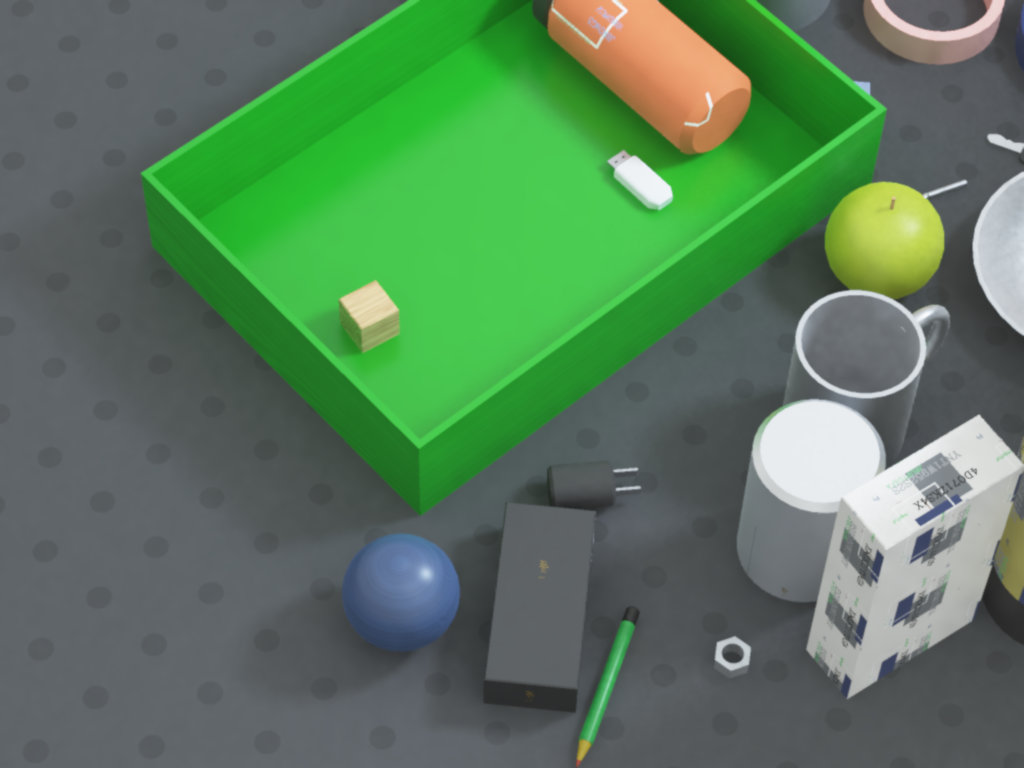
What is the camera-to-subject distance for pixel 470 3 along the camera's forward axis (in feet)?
5.874

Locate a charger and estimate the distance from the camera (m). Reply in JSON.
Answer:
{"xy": [586, 484], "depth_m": 1.610}

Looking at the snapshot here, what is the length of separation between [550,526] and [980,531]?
252 mm

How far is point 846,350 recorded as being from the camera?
5.425ft

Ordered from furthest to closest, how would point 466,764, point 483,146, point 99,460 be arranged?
point 483,146, point 99,460, point 466,764

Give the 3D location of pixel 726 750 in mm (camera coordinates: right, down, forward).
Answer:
(120, 206, 1542)

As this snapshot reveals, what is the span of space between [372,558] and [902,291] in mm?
382

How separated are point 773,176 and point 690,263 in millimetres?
141

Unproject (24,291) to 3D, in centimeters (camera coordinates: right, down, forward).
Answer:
(-30.3, -5.7, 170.7)

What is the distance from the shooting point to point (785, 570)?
5.133 feet

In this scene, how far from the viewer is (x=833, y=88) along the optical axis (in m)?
1.729

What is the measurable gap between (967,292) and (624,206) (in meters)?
0.222

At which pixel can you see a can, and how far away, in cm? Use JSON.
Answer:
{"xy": [801, 492], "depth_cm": 150.8}

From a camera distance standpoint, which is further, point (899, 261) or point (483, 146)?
point (483, 146)

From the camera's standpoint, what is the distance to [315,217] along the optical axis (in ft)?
5.705

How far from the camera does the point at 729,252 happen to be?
1.681m

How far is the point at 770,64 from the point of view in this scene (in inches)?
69.72

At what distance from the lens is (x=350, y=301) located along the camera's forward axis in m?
1.671
